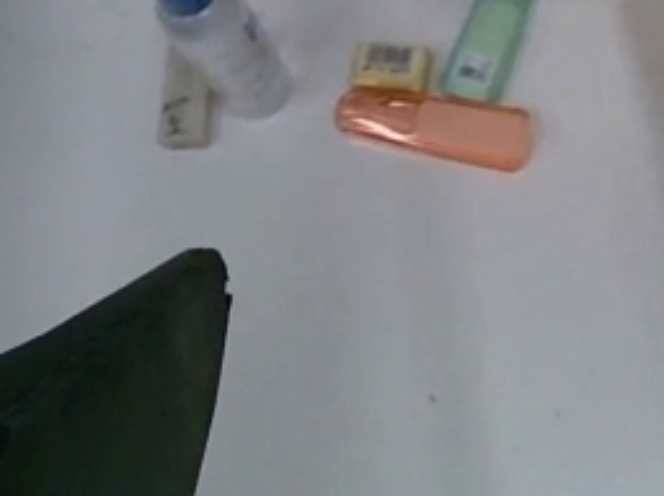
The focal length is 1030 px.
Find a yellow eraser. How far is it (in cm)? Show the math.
Pixel: (388, 65)
Edges: (355, 63), (430, 70)
Span in pixels = sqrt((430 - 355)^2 + (70 - 63)^2) = 75 px
Actual span ≈ 3.3 cm
Distance from the camera = focal length * actual span / span in pixels = 1030 * 3.3 / 75 = 45.3 cm
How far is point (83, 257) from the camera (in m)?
0.433
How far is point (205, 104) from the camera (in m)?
0.448
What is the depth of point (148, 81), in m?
0.464
